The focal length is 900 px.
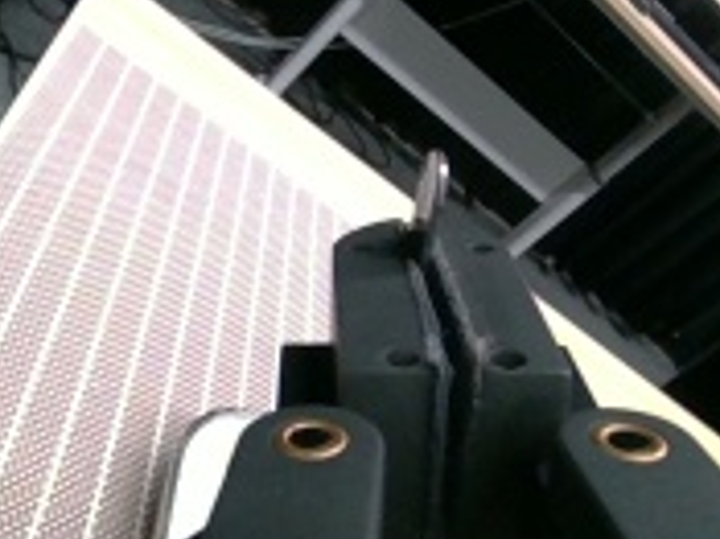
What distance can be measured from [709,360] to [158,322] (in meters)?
1.587

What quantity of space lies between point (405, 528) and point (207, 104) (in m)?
0.341

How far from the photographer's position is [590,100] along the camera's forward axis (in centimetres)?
229.9

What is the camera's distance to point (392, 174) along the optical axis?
2382 millimetres

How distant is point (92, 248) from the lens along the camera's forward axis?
0.928ft

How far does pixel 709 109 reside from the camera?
1722mm

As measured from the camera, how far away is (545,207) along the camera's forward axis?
224.1 centimetres

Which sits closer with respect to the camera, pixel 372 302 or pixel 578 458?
pixel 578 458

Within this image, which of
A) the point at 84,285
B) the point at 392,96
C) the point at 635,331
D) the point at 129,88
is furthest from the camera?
the point at 635,331

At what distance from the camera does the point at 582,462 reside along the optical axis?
6.9 cm

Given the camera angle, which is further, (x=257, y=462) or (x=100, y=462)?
(x=100, y=462)

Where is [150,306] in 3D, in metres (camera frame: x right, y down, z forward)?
(-0.067, 0.012, 0.285)

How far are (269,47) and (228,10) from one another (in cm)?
22.6

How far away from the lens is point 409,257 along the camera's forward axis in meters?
0.115

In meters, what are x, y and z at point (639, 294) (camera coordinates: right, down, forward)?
(0.847, 0.073, 2.739)

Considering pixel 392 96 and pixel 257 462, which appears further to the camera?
pixel 392 96

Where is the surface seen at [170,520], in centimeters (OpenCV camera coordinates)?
(-4.5, 5.9, 21.2)

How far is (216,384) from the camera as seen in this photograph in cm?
28.4

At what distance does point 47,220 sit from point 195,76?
157mm

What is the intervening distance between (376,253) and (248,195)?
0.869 ft

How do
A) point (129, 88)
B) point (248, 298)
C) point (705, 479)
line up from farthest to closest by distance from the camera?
point (129, 88) > point (248, 298) > point (705, 479)

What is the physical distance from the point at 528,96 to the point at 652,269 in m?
0.727

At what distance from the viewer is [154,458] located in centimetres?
24.5
